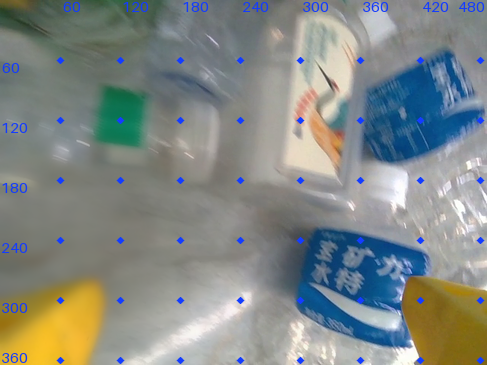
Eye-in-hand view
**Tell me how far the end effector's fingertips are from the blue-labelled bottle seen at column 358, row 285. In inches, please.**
2.6 in.

